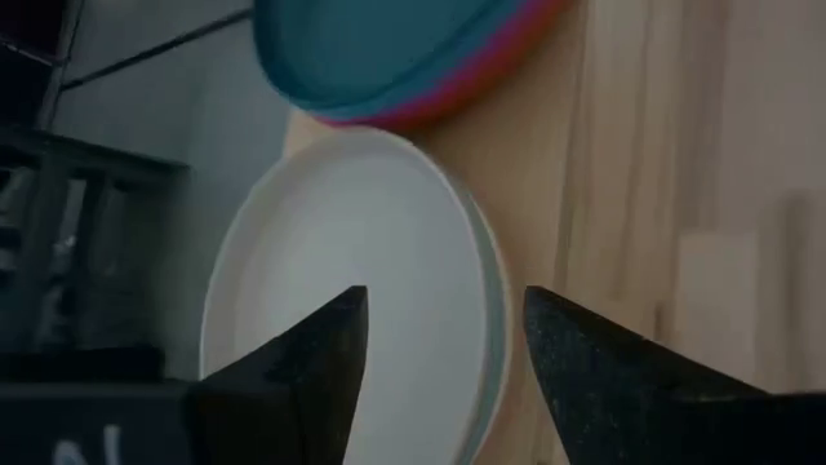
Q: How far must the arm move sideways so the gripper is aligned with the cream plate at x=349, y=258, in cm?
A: 4.6 cm left
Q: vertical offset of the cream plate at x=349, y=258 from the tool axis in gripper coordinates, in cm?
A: 3.1 cm down
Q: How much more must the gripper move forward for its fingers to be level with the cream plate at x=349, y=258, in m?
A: about 0.107 m
